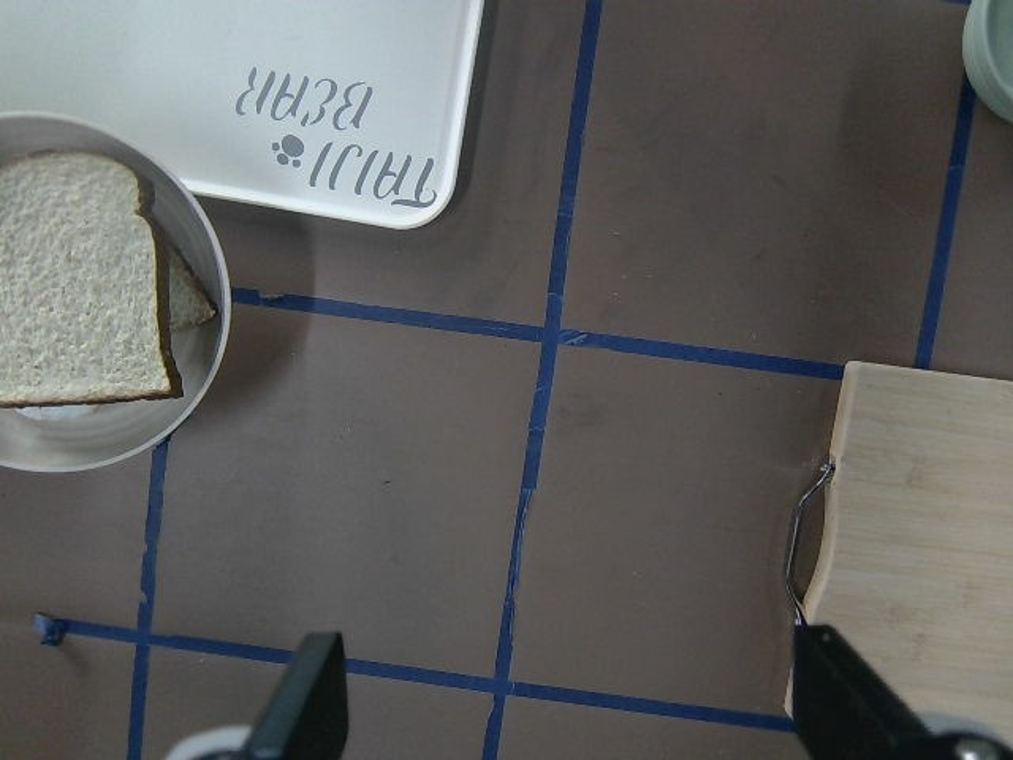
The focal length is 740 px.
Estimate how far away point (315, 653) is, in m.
0.14
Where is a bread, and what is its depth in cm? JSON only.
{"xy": [83, 268], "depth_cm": 38.7}
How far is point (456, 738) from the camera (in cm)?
49.9
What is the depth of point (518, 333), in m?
0.47
